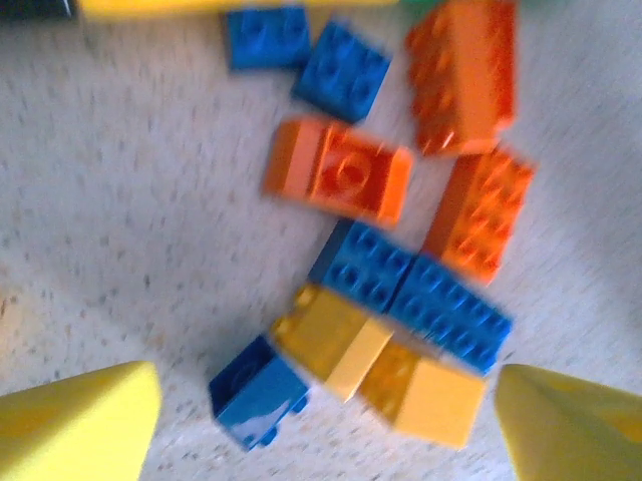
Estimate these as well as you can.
is the small blue brick over 0.018 m wide

yes

How far into the scene is the small blue brick, counting from the camera? Round it.

Its depth is about 0.14 m.

